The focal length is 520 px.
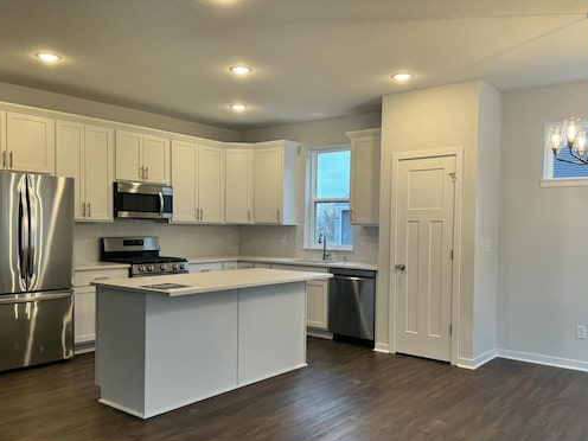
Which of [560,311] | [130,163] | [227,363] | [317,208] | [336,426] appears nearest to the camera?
[336,426]

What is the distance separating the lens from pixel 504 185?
5.18 meters

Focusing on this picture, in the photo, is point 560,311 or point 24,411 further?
point 560,311

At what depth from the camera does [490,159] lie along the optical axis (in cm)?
501

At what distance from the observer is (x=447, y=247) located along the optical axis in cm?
493

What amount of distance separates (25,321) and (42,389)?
76 centimetres

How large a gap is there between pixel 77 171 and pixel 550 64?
4.42 m

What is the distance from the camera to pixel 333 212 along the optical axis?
21.8 ft

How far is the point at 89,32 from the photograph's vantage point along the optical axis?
3.70m

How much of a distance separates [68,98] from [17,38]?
5.82 ft

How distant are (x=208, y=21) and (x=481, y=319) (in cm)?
353

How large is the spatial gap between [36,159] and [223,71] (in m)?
1.96

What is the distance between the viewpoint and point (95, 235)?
576 centimetres

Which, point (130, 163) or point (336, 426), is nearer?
point (336, 426)

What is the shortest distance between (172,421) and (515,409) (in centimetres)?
240

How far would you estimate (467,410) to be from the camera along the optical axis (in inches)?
143

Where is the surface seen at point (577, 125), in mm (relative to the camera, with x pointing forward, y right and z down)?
(3499, 1883, -630)

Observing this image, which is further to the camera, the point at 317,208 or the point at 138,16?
the point at 317,208

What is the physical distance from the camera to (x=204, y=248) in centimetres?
704

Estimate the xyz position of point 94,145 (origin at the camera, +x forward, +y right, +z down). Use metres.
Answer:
(5.41, -2.05, -0.77)

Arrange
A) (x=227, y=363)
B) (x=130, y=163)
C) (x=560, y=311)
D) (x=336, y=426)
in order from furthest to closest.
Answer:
(x=130, y=163) > (x=560, y=311) > (x=227, y=363) > (x=336, y=426)

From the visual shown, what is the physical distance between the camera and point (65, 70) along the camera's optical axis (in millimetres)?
4639

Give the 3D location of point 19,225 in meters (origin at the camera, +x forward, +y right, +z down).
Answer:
(4.45, -2.34, 0.05)
